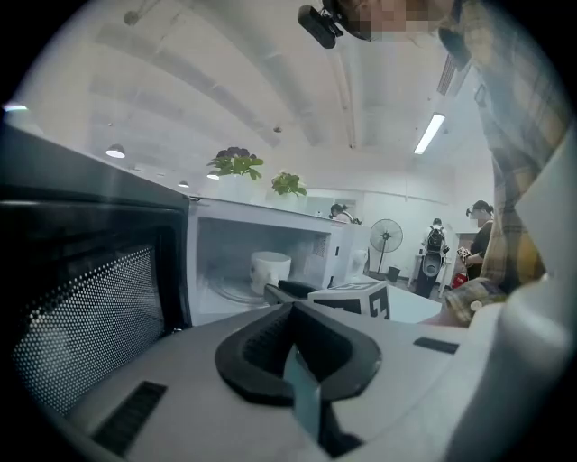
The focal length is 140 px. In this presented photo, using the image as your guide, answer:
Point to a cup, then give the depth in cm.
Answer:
(270, 269), 29.5 cm

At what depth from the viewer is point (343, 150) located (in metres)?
3.551

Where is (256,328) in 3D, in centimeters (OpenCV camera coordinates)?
(-1.9, 5.2, 6.3)

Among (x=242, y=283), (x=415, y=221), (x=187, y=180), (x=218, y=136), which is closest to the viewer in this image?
(x=242, y=283)

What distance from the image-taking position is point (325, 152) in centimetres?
378.3

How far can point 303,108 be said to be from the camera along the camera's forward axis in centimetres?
245.6

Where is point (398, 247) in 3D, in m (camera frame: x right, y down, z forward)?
(2.827, 0.399, 3.015)

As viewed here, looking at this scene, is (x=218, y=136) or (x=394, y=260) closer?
(x=394, y=260)

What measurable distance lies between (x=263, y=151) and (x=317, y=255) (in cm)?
539.5

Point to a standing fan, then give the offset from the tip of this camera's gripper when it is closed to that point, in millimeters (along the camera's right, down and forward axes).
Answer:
(386, 242), offset (2367, 191, 2882)

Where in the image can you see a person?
[482,236]

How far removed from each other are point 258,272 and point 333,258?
18.8 cm

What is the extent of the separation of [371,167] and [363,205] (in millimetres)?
1119

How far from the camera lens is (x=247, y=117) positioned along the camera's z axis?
9.490ft

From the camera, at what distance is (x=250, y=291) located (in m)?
0.322

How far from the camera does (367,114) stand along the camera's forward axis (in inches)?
84.50

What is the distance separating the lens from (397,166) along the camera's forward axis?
2.941 meters

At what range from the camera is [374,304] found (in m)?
0.114

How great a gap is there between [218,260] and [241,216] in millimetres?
296
